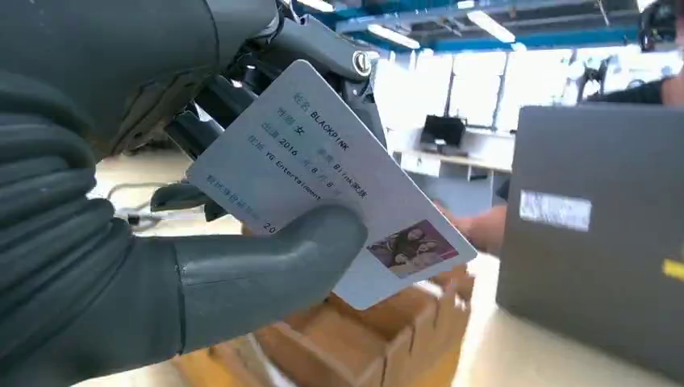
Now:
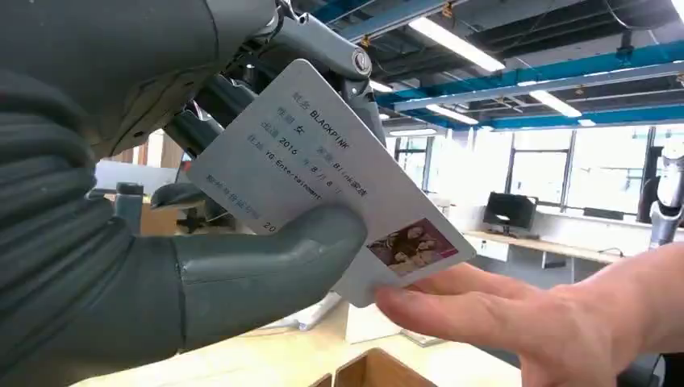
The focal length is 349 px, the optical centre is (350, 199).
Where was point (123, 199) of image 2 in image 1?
hidden
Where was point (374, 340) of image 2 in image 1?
hidden
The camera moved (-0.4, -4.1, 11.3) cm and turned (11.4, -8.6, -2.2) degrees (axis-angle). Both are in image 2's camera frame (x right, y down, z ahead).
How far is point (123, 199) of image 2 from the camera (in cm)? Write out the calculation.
In image 1: hidden, so can't triangulate
Depth: about 92.2 cm
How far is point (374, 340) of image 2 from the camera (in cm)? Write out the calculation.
In image 1: hidden, so can't triangulate
Depth: about 62.4 cm
